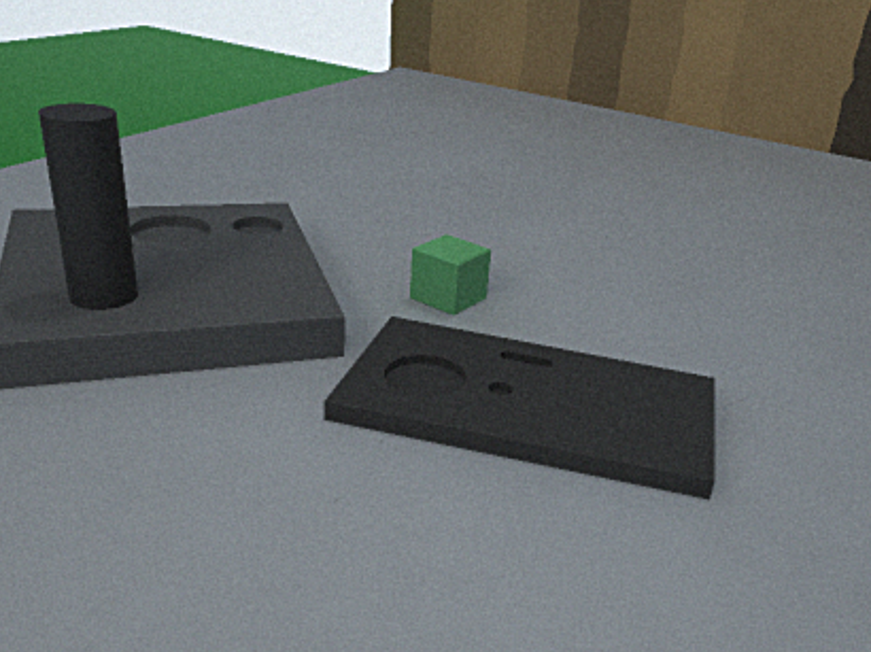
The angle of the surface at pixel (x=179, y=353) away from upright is 0°.
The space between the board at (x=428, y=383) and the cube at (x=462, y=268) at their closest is 3 cm.
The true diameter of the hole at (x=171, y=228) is 4 cm.
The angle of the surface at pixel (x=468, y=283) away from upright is 0°.
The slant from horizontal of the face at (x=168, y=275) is 0°.
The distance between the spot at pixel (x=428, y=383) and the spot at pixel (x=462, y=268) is 7 cm.
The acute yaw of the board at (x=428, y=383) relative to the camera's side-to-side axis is 16°.
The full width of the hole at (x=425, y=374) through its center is 3 cm.
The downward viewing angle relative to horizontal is 27°.
